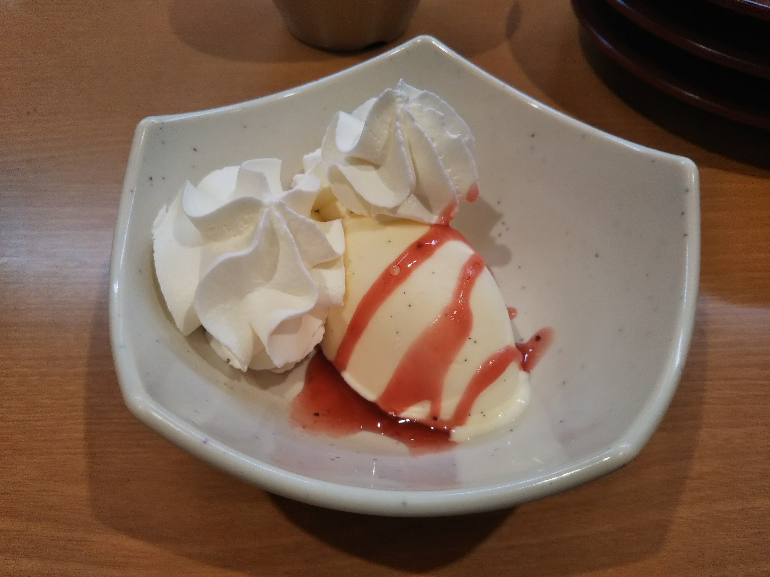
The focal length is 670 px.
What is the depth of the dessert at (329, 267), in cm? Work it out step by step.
Endpoints: (334, 115), (486, 433)
Physical span ≈ 8.3 cm
Span in the image = √((486 - 334)² + (433 - 115)²) = 352 px
Depth = focal length · physical span / span in the image = 670 · 8.3 / 352 = 15.8 cm
